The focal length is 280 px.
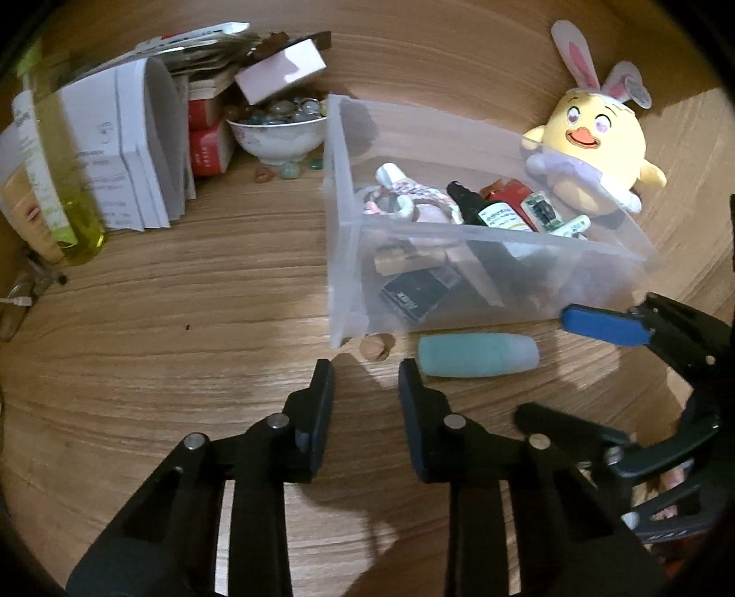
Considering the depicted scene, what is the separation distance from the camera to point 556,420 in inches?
3.25

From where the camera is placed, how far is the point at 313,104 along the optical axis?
20.0 cm

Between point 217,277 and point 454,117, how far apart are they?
0.213 metres

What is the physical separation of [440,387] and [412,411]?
50 mm

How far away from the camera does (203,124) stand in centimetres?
16.3

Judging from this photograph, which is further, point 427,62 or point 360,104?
point 427,62

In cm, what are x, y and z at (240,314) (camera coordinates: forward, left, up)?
(14.2, 6.9, -0.9)

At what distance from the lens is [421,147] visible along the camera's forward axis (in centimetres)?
21.1

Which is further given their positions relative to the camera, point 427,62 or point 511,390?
point 427,62

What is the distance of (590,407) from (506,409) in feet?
0.238

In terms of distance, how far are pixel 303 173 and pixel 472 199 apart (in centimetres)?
14.9

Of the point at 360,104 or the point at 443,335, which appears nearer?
the point at 443,335

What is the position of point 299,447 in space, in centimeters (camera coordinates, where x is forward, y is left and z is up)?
(7.0, 1.9, -4.3)

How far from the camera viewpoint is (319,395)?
92 millimetres

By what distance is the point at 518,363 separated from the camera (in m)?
0.131

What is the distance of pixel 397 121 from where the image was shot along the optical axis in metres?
0.190

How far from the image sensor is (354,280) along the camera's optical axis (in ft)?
0.325

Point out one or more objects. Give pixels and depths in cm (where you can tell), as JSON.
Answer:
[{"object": "yellow bunny-eared plush", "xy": [597, 147]}, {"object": "clear plastic bin", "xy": [349, 257]}, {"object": "yellow-green bottle", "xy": [65, 184]}, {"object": "dark bottle", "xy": [487, 211], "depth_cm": 16.3}, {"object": "teal bottle", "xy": [478, 362], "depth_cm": 13.0}]
